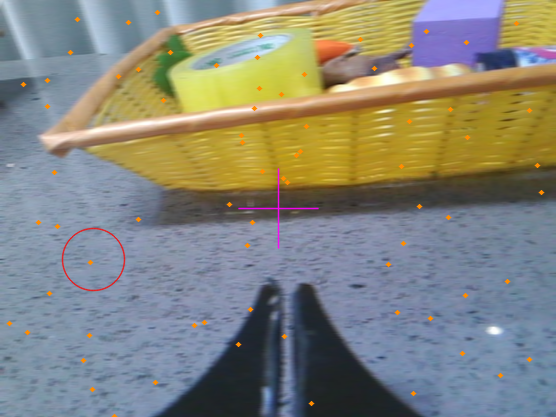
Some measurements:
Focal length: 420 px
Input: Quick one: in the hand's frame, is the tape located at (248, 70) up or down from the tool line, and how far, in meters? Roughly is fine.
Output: Up: 0.05 meters
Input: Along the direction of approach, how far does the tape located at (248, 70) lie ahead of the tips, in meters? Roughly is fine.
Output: Approximately 0.19 meters
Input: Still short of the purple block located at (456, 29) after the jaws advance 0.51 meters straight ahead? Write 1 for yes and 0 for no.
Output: 0
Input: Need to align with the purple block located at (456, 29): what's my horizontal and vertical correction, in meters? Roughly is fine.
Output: Right: 0.13 meters and up: 0.08 meters
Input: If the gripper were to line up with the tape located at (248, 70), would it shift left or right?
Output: Left
